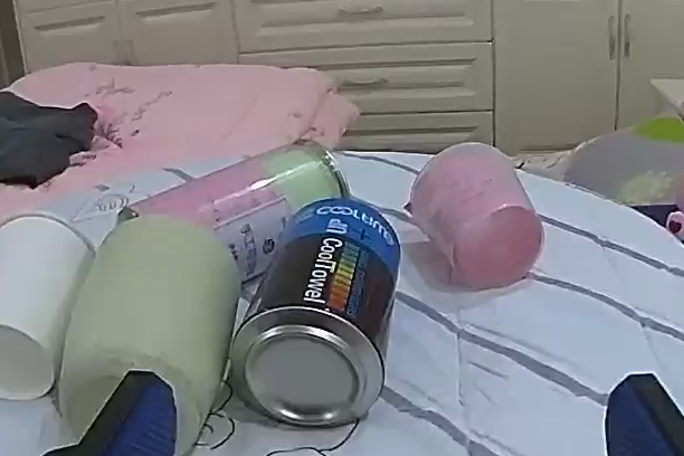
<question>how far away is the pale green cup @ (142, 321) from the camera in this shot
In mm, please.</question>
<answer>264</answer>
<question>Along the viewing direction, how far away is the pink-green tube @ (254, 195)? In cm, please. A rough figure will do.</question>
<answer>39</answer>
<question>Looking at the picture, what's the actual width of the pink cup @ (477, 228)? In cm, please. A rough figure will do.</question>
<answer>6</answer>
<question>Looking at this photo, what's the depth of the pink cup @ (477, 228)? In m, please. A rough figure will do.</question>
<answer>0.37</answer>
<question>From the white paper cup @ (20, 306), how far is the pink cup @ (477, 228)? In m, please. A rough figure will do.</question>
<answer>0.24</answer>
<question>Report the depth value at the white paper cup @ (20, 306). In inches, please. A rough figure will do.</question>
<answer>12</answer>
